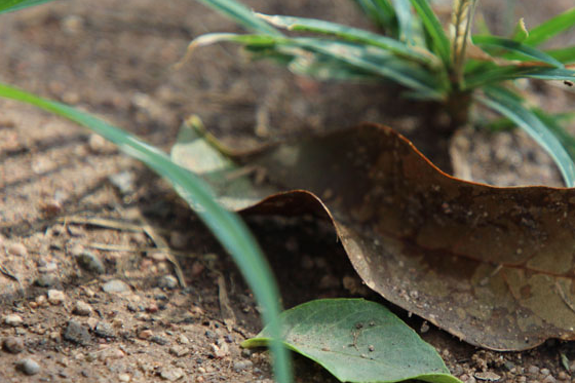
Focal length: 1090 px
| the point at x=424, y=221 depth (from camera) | 8.5 inches. |
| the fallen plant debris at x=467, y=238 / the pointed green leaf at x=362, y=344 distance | 1.2 inches. |
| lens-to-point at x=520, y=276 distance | 8.2 inches. |
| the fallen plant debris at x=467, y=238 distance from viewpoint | 8.4 inches. |
